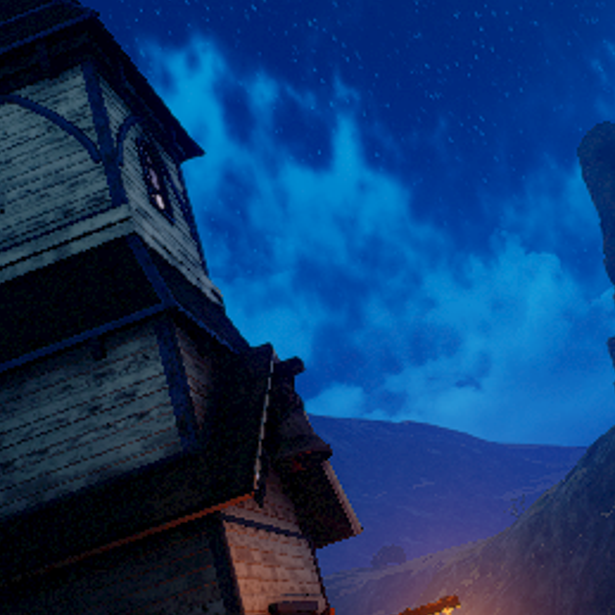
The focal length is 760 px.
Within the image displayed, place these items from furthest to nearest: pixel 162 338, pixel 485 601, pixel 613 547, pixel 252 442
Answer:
pixel 485 601, pixel 613 547, pixel 162 338, pixel 252 442

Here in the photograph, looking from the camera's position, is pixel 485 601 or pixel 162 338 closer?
pixel 162 338

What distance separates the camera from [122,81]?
14.2m

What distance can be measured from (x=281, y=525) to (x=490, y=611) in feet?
135

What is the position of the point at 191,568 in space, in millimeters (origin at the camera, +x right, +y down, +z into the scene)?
(-1444, 3336, 9594)

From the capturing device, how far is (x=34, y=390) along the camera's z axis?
1129 centimetres

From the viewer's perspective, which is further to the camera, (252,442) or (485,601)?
(485,601)

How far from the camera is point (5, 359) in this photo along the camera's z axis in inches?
447

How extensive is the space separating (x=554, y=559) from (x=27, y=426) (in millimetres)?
43662

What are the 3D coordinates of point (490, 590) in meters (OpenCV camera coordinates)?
(12.94, 20.19, 50.88)

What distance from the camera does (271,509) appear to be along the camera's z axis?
1221cm

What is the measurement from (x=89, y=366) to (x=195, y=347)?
1538 millimetres

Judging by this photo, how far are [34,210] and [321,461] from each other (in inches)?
236

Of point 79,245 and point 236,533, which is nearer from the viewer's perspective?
point 236,533

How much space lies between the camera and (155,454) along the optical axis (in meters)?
10.4

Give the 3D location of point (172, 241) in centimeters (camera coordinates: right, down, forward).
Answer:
(-231, -108, 1421)

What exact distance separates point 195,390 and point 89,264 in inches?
103

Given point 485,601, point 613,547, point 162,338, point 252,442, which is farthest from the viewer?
point 485,601

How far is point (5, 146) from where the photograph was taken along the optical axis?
13.6 m

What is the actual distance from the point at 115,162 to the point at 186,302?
2634 mm

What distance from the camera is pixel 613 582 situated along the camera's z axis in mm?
40330

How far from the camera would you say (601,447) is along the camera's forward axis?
5653 centimetres

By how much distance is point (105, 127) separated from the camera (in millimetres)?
13129
